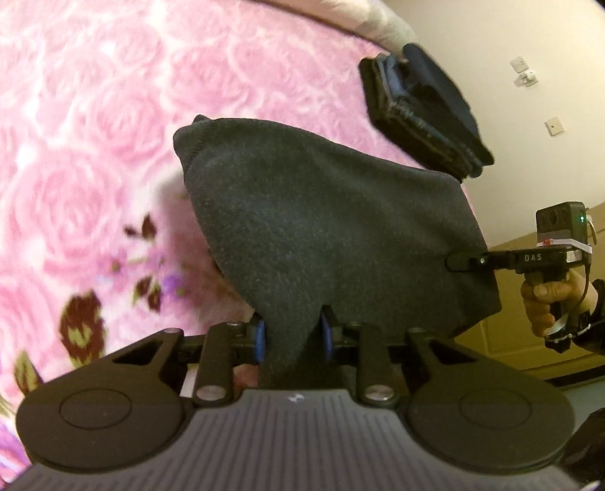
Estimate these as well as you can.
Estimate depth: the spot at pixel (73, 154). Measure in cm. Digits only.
19.7
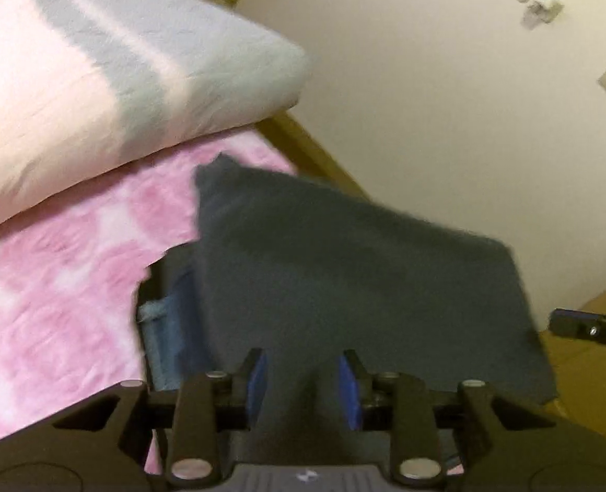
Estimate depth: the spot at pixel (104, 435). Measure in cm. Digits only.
6.4
